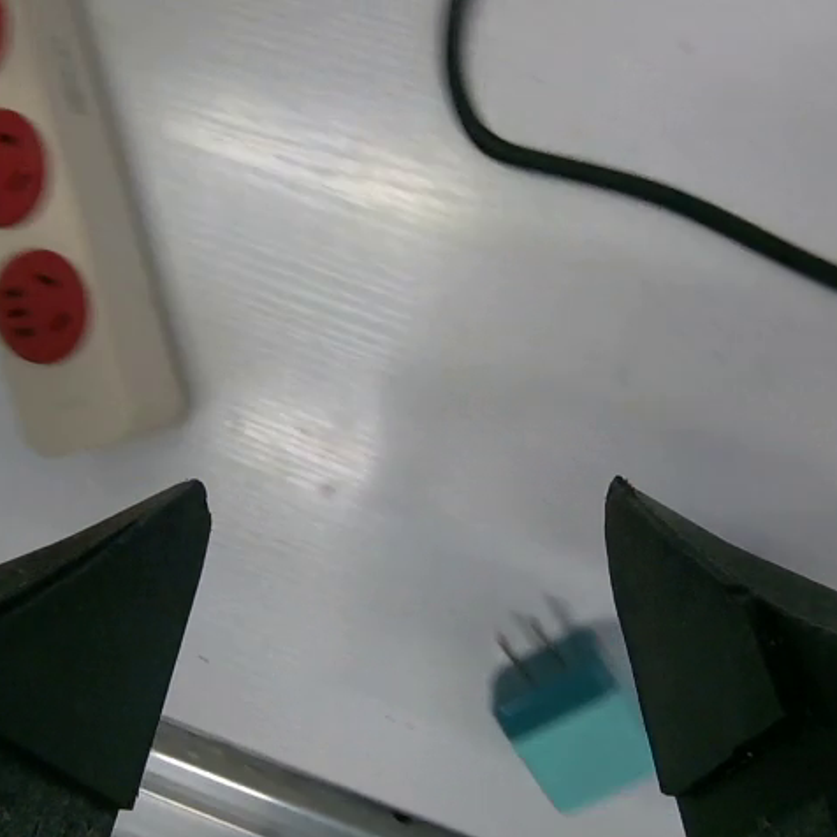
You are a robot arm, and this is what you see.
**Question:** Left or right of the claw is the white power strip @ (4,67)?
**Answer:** Left

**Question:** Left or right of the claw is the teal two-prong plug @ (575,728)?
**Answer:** Right

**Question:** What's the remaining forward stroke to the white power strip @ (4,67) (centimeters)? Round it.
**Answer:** Approx. 14 centimeters

